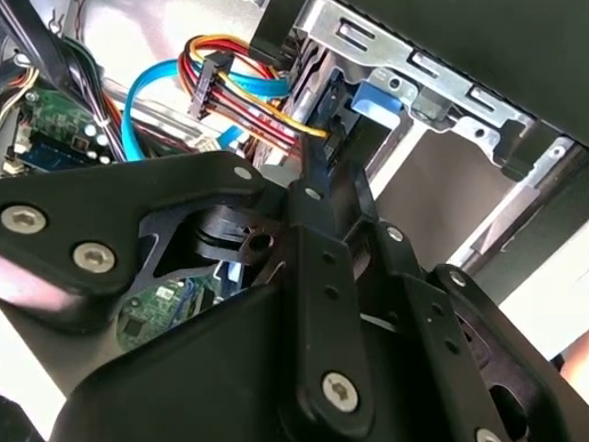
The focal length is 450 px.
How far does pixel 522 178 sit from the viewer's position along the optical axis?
0.15 metres

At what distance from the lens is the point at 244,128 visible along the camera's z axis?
16.1 cm

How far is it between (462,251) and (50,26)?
0.752ft

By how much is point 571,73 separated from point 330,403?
122mm

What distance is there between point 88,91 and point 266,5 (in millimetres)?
148

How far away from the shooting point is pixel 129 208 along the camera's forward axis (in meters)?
0.08

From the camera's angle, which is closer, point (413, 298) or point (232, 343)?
point (232, 343)

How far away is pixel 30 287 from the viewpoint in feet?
0.21

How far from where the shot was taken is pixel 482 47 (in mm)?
126

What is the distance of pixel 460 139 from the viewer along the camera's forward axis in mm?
246

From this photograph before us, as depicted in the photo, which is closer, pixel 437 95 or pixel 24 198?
pixel 24 198

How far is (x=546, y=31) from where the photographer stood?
123 mm

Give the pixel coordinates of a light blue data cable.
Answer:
[130, 111]

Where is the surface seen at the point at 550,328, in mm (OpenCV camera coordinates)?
(244, 102, 432)

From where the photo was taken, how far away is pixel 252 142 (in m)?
0.25

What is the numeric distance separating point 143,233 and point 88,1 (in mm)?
260

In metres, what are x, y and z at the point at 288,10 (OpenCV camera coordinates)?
(-0.002, -0.060, 0.126)

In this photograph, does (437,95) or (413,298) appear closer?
(413,298)
